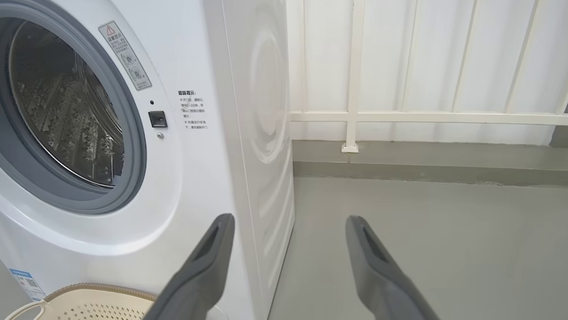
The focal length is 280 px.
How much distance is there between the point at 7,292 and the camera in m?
0.67

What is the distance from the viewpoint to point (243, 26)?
1.238 ft

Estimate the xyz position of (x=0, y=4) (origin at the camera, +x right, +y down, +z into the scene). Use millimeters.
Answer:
(-342, -188, 322)

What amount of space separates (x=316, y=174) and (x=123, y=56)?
0.84 m

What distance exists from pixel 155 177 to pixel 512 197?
1.03 metres

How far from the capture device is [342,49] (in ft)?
3.45

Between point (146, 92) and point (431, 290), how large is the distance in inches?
26.00

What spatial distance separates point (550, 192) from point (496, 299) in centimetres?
55.7

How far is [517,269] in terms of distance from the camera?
624 mm

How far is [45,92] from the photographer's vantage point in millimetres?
531

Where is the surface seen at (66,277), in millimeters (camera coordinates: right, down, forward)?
(-433, 233, 528)

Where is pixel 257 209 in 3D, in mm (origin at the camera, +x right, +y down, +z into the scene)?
(-45, 85, 471)

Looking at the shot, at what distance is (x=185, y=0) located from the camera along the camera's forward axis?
0.28 m

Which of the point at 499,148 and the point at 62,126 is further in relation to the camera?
the point at 499,148

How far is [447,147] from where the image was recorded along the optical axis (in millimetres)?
1118

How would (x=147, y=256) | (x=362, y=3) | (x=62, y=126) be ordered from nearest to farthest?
(x=147, y=256) → (x=62, y=126) → (x=362, y=3)

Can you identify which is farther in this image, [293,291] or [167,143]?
[293,291]

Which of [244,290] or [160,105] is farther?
[244,290]

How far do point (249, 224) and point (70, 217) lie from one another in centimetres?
32.5

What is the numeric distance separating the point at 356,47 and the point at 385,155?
41.0 centimetres

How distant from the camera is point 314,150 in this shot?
1166 millimetres

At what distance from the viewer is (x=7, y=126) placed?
0.46m

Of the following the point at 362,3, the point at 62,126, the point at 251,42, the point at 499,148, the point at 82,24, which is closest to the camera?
the point at 82,24
